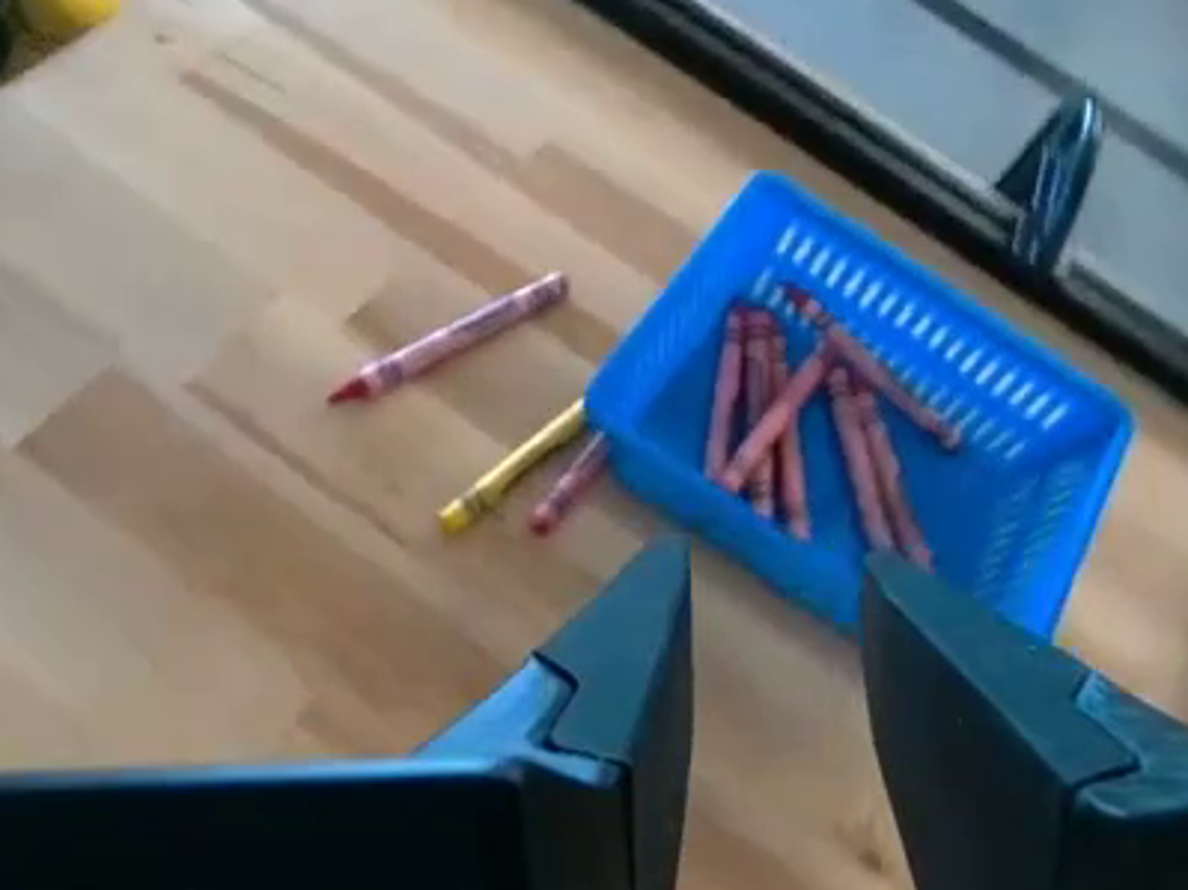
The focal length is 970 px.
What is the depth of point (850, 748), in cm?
31.2
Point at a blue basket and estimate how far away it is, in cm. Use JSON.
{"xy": [1004, 495], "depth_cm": 35.7}
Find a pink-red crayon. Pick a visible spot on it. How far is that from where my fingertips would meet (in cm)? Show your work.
Where the fingertips would meet: pixel (804, 582), depth ≈ 10.9 cm
Pink-red crayon: pixel (507, 311), depth ≈ 34.6 cm
Forward = object depth − fingertip depth = 34.6 − 10.9 = 23.7 cm
Right of the fingertips ≈ -8.3 cm
Down from the fingertips ≈ -5.7 cm
Distance = √(forward² + right² + down²) = √(23.7² + (-8.3)² + (-5.7)²) = 25.8 cm
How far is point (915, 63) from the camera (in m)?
1.73
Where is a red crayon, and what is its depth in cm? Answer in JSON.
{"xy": [588, 465], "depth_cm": 32.8}
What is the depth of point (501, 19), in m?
0.40
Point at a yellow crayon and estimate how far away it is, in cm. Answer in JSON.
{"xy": [468, 507], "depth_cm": 31.2}
